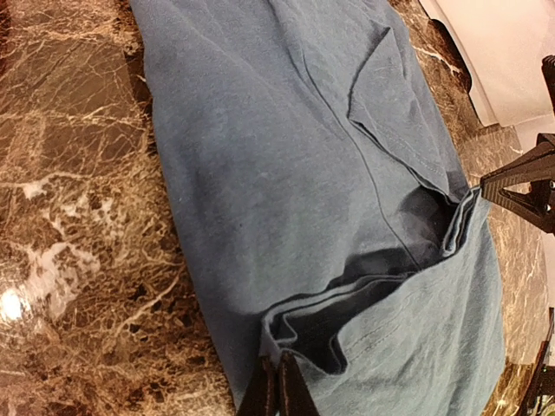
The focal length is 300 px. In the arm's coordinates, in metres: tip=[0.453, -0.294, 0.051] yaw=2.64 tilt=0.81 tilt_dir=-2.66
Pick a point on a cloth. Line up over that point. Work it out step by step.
Cloth: pixel (330, 218)
Spot straight below the gripper: (251, 354)
Gap right in the picture: about 0.031 m
Gap up in the picture: about 0.055 m
Picture right, in the arm's axes = (cos(yaw), sin(yaw)) = (cos(2.64), sin(2.64)) = (-0.877, 0.481)
Picture up, in the arm's axes = (-sin(yaw), cos(yaw)) = (-0.481, -0.877)
Move = gap right * picture right + gap up * picture up = 0.031 * (-0.877, 0.481) + 0.055 * (-0.481, -0.877) = (-0.054, -0.033) m
New position = tip + move = (0.453, -0.294) + (-0.054, -0.033) = (0.399, -0.327) m
Distance to move = sqrt((-0.054)^2 + (-0.033)^2) = 0.063 m
Lined up already (within 0.02 m)? 0.063 >= 0.02, so no
